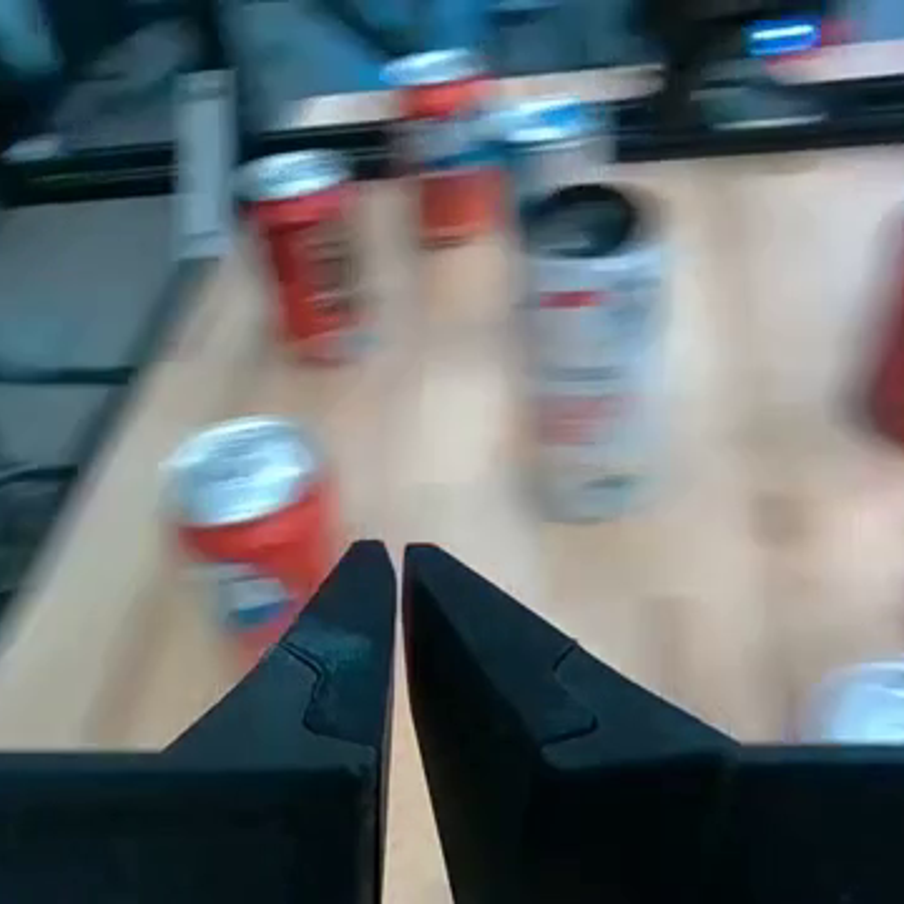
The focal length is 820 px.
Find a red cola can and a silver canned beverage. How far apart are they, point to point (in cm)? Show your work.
Red cola can: pixel (448, 141), depth ≈ 55.3 cm
Silver canned beverage: pixel (593, 312), depth ≈ 31.6 cm
Gap in the image plane ≈ 15.7 cm
Depth gap = 55.3 - 31.6 = 23.7 cm
Total distance = √(gap in the image plane² + depth gap²) = √(15.7² + 23.7²) = 28.4 cm
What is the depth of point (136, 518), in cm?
47.0
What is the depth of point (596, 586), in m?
0.38
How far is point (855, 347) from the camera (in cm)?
45.6
